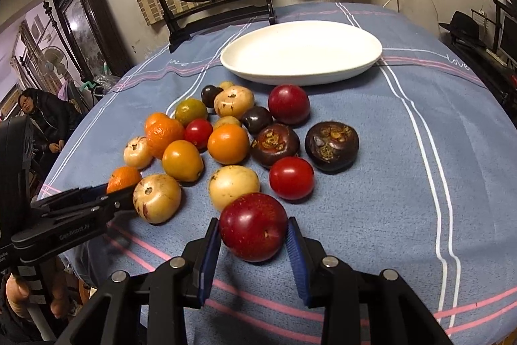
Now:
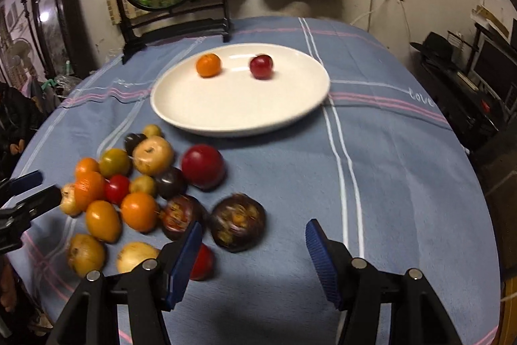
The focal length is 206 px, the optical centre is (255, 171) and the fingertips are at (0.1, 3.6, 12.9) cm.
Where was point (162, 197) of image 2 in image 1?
[249, 133]
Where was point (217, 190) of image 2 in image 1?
[302, 125]
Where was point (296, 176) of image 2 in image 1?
[372, 111]
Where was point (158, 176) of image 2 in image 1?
[244, 115]
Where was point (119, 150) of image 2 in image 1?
[196, 100]
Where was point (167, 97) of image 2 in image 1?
[237, 58]
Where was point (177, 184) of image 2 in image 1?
[265, 120]
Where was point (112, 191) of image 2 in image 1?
[193, 134]
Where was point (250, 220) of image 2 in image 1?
[346, 137]
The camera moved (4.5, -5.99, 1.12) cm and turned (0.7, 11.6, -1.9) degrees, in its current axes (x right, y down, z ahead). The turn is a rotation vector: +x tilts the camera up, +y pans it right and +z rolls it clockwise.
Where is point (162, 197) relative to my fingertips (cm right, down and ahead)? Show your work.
Same point in image 1: (249, 133)
Lens distortion: small
Without the rotation = (249, 133) rotated by (-0.7, -11.6, 1.9) degrees = (208, 134)
Shift in y = 134 − 197 = -63 px
Pixels from centre = 134 − 171 = -37 px
Depth = (focal length × move down − pixels from centre × move ahead) / shift = (206 × (-5.99) − (-37) × 1.12) / (-63) = (-1233.94 − (-41.44)) / (-63) = -1192.5 / (-63) = 18.9 cm
Right of the camera ≈ -9.2 cm
Down from the camera ≈ 2.6 cm
From the fingertips = (right, down, depth) − fingertips = (-9.2, 2.6, 18.9) − (0.1, 3.6, 12.9) = (-9.3, -1.0, 6.0) cm
Would closing now pinch that exact spot? no
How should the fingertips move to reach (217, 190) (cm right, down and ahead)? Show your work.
Same point in image 1: (302, 125)
Lens distortion: small
Without the rotation = (302, 125) rotated by (-0.7, -11.6, 1.9) degrees = (261, 130)
Shift in y = 130 − 190 = -60 px
Pixels from centre = 130 − 171 = -41 px
Depth = (focal length × move down − pixels from centre × move ahead) / shift = (206 × (-5.99) − (-41) × 1.12) / (-60) = (-1233.94 − (-45.92)) / (-60) = -1188.02 / (-60) = 19.8 cm
Right of the camera = (x − centre x) × depth / focal length = (217 − 255) × 19.8 / 206 = -3.7 cm
Down from the camera = (y − centre y) × depth / focal length = (190 − 171) × 19.8 / 206 = 1.8 cm
From the fingertips = (right, down, depth) − fingertips = (-3.7, 1.8, 19.8) − (0.1, 3.6, 12.9) = (-3.8, -1.8, 6.9) cm
Would closing now pinch that exact spot? no
